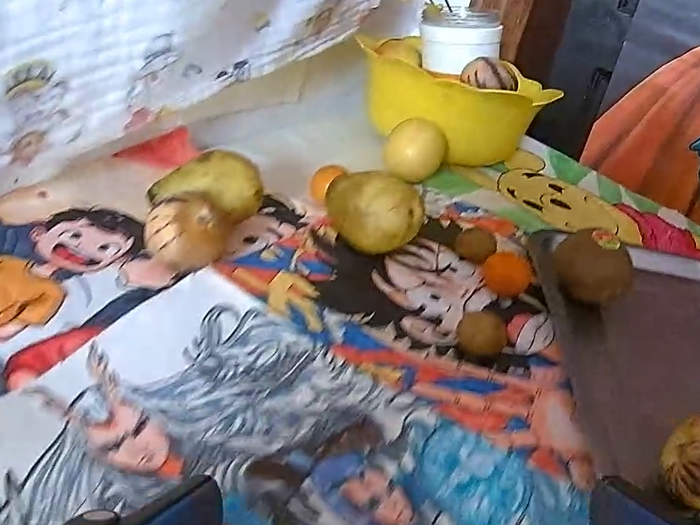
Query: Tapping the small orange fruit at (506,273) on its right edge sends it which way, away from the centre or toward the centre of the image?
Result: toward the centre
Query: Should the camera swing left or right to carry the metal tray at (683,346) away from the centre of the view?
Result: left
